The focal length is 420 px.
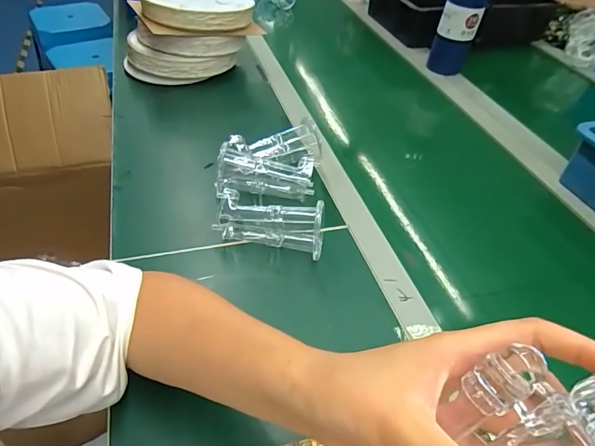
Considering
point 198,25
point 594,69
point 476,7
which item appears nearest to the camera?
point 198,25

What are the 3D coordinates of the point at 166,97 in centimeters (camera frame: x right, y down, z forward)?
(-25.0, -23.8, 79.0)

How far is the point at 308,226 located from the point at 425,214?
668 mm

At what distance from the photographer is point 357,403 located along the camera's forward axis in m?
0.20

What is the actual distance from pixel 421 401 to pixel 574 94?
1154 millimetres

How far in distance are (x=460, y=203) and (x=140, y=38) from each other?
0.77 metres

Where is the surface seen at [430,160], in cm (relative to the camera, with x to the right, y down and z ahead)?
(31.7, -15.1, 104.0)

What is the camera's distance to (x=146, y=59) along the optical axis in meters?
0.78

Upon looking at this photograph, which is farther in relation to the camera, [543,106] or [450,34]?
[543,106]

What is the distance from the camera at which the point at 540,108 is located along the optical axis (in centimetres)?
113.7

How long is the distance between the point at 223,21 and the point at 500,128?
552 millimetres

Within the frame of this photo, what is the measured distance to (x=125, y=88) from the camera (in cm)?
81.8

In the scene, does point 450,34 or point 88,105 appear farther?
point 450,34

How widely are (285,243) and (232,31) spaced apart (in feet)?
1.56

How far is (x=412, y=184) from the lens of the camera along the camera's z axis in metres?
1.14

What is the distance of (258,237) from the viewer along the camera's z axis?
0.52m

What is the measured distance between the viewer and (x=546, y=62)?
3.598 ft

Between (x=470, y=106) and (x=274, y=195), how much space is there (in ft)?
1.66

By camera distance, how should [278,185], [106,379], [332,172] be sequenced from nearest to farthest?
[106,379]
[278,185]
[332,172]

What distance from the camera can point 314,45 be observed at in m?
1.55

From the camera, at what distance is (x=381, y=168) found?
1.26 meters

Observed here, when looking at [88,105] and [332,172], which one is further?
[88,105]

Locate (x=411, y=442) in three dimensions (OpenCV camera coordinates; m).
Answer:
(0.046, 0.090, 0.177)
